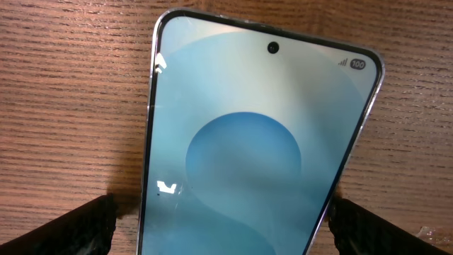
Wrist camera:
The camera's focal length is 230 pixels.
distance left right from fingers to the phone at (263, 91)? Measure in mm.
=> right 13 mm
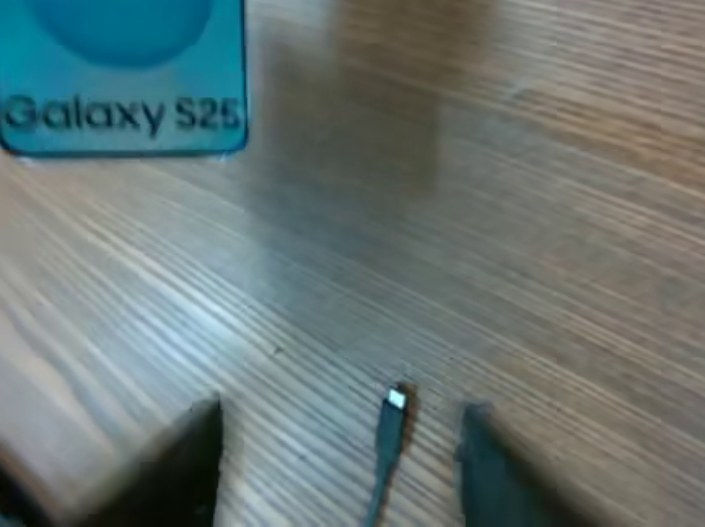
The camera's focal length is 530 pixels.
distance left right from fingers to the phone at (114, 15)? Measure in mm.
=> left 64 mm
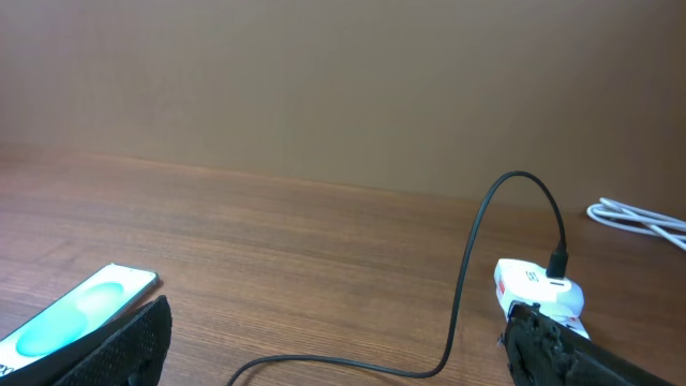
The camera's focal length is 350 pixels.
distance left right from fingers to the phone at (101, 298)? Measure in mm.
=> left 235 mm
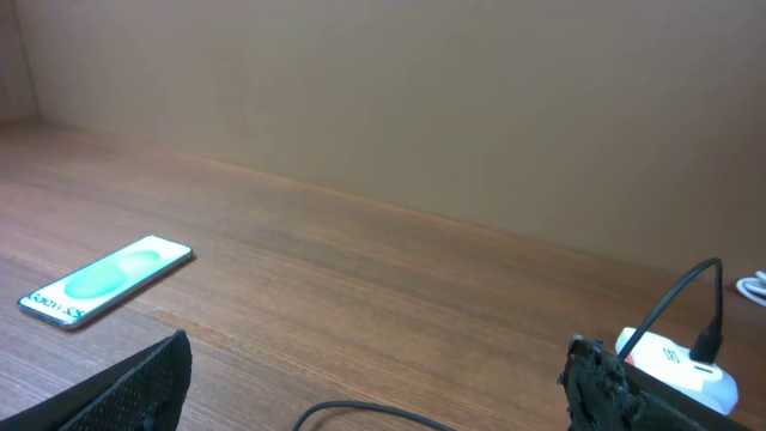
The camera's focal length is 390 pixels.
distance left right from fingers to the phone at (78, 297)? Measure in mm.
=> left 279 mm
